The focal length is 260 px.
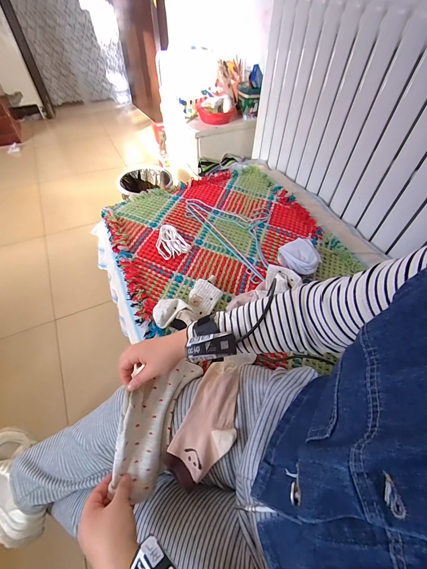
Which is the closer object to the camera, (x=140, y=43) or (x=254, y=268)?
(x=254, y=268)

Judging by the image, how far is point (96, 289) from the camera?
3.607ft

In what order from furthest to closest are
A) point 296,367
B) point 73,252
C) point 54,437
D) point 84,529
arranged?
point 73,252 → point 54,437 → point 296,367 → point 84,529

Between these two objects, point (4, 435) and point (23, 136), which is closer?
point (4, 435)

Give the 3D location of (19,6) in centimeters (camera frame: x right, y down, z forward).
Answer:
(-137.2, -196.1, 180.3)

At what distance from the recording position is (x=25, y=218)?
1.464 metres

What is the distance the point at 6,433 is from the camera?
0.650 m

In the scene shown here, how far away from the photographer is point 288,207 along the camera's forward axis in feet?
2.941

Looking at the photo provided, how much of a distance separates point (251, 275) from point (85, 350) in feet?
2.340

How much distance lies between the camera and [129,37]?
1.928 metres

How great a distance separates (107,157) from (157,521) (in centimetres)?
207.0

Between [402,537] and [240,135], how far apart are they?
1.393 meters

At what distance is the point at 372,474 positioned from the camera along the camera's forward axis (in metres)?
0.176

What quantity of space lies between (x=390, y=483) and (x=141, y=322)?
1.729 feet

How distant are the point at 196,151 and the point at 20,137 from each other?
1.901 m

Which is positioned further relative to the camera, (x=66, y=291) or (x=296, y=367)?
(x=66, y=291)

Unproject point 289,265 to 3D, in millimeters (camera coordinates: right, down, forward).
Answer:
(204, -52, 687)

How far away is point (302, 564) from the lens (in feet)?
0.782

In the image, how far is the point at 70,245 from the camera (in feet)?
4.218

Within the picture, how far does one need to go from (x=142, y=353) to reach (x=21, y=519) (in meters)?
0.502

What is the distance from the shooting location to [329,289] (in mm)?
335

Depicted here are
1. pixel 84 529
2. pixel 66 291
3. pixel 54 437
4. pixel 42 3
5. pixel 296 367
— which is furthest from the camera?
pixel 42 3

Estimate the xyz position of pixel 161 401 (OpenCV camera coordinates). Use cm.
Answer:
(-8.9, 20.0, 43.5)
